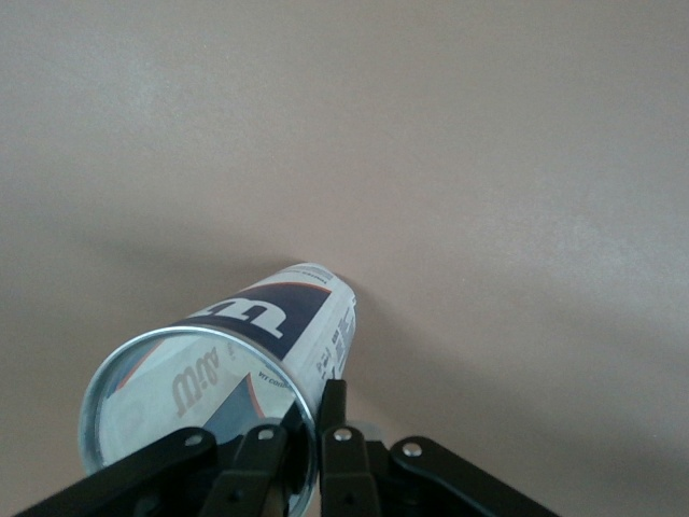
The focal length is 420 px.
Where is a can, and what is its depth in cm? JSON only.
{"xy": [228, 368], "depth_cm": 20.6}
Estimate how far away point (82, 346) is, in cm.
35.5
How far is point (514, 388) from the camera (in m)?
0.340
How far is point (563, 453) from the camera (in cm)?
34.2
